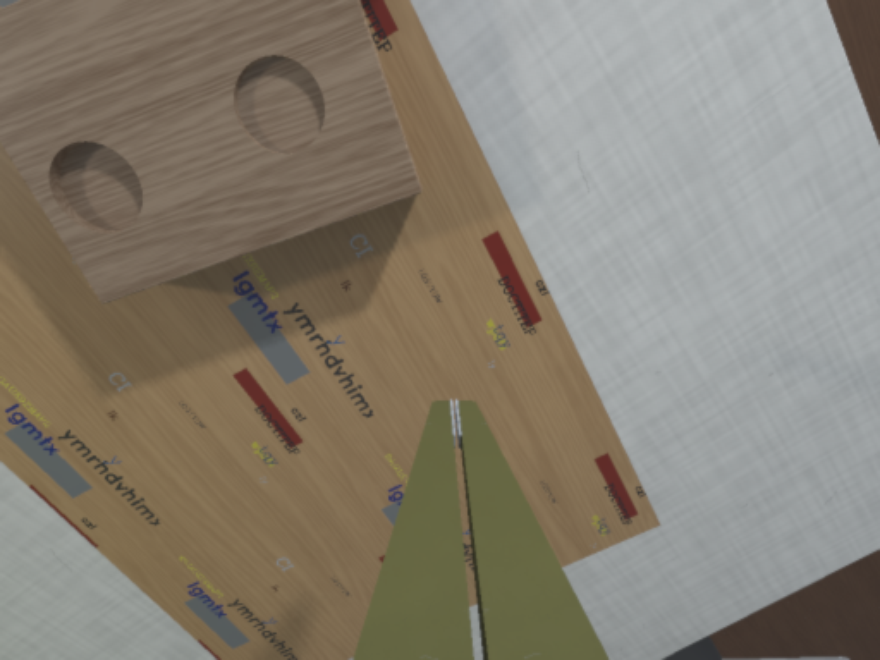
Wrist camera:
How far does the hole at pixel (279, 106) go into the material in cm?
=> 0.4
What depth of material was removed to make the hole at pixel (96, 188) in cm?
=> 0.6
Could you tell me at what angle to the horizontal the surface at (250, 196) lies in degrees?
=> 0
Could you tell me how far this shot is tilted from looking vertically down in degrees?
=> 21
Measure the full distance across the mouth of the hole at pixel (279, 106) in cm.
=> 3.3
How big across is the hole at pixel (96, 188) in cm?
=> 3.4
